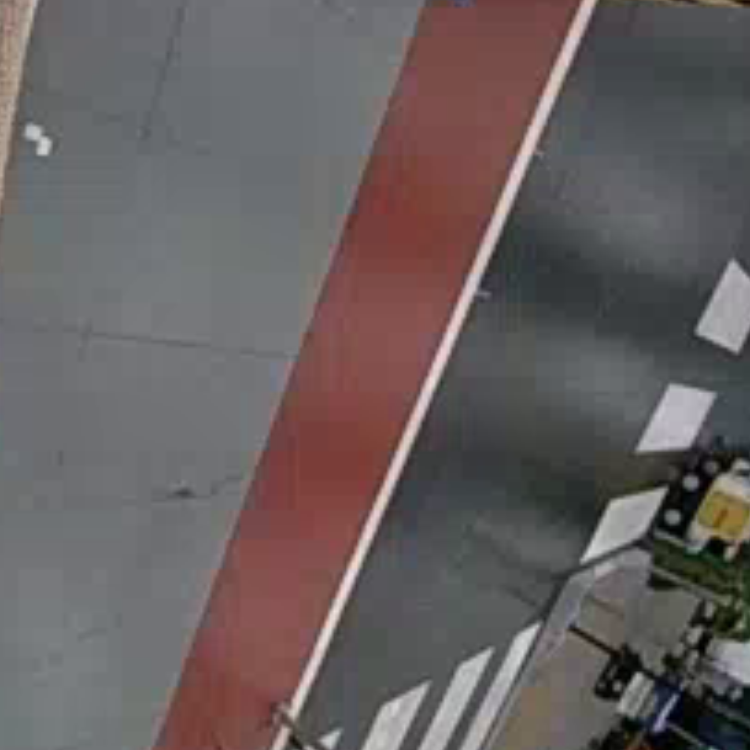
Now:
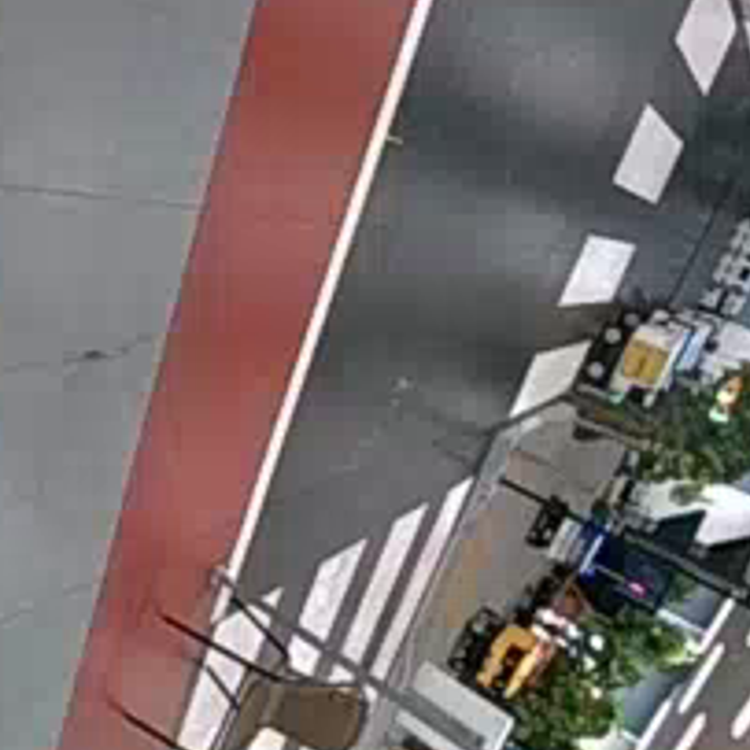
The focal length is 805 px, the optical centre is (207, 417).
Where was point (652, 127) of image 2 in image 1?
[735, 280]
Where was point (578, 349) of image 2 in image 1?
[654, 495]
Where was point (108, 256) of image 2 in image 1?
[206, 400]
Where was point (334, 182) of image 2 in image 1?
[423, 333]
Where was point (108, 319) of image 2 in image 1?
[200, 459]
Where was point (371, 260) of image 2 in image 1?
[453, 405]
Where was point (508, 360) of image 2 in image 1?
[582, 504]
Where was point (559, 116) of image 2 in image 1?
[644, 270]
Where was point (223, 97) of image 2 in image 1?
[326, 256]
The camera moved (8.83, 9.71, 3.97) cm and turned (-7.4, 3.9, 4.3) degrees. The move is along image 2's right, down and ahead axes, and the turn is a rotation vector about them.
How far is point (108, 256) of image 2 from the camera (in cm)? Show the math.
In image 1: (206, 400)
Lens distortion: small
Without the rotation = (206, 400) rotated by (7.4, -3.9, -4.3) degrees = (146, 297)
Disparity in y = 297 - 256 = 41 px
Pixels from centre = 297 - 417 = -120 px
Depth = (focal length × move down - pixels from centre × move ahead) / disparity = (805 × 9.71 - (-120) × 3.97) / 41 = (7816.55 - (-476.4)) / 41 = 8292.95 / 41 = 202.3 cm
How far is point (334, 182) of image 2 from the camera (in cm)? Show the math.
In image 1: (423, 333)
Lens distortion: small
Without the rotation = (423, 333) rotated by (7.4, -3.9, -4.3) degrees = (359, 214)
Disparity in y = 214 - 182 = 32 px
Pixels from centre = 214 - 417 = -203 px
Depth = (focal length × move down - pixels from centre × move ahead) / disparity = (805 × 9.71 - (-203) × 3.97) / 32 = (7816.55 - (-805.91)) / 32 = 8622.46 / 32 = 269.5 cm
